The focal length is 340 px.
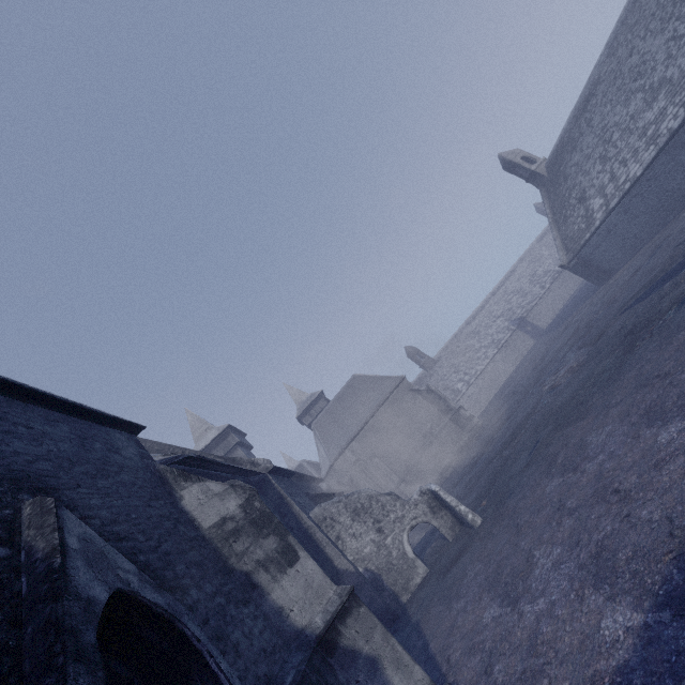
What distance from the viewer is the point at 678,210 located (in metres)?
19.2

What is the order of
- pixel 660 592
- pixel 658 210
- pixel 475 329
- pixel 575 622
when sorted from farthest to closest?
1. pixel 475 329
2. pixel 658 210
3. pixel 575 622
4. pixel 660 592

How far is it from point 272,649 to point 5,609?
3.51 meters

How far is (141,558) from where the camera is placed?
4172 mm

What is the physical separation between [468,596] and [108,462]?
8308 millimetres

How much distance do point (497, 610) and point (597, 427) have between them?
16.0ft

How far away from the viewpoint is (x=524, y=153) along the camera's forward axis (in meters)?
29.9

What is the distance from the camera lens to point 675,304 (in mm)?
9641

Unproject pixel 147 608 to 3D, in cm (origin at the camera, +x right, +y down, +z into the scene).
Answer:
(-190, 258, 333)

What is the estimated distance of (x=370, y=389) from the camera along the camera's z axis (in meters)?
32.8

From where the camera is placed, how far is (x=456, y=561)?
10.7 meters

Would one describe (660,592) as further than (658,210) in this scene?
No

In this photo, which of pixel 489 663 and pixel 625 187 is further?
pixel 625 187

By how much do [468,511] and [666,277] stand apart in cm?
1095

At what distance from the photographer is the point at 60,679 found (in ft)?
7.30

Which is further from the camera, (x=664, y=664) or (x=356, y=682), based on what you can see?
(x=356, y=682)

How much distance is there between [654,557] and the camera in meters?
4.25

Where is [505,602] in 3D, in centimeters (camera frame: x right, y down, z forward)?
(311, 494, 652)

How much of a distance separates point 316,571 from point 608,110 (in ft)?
95.8

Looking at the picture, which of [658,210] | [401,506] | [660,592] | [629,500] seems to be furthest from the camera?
[658,210]

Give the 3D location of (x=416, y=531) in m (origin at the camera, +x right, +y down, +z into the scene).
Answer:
(4.57, 11.60, 21.03)

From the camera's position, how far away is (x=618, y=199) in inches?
818

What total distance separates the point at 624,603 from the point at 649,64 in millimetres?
26017
